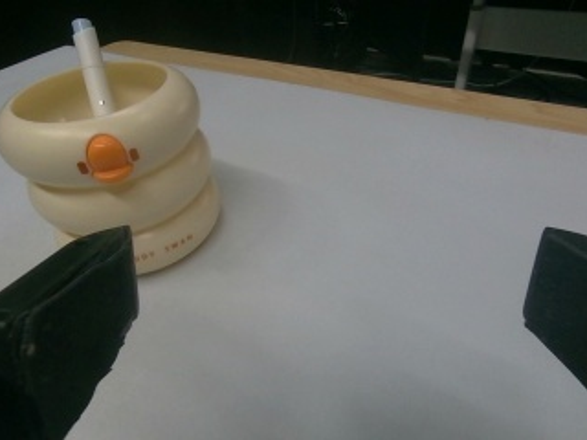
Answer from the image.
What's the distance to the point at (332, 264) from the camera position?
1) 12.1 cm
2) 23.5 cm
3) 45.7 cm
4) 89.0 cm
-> 2
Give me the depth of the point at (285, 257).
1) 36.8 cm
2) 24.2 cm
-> 2
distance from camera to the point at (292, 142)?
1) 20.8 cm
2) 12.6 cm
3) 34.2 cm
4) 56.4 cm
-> 3
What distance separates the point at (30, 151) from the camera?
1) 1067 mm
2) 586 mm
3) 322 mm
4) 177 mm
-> 4
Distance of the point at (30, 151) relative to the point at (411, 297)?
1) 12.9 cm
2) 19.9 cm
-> 2
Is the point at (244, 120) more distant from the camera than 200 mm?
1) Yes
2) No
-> 1
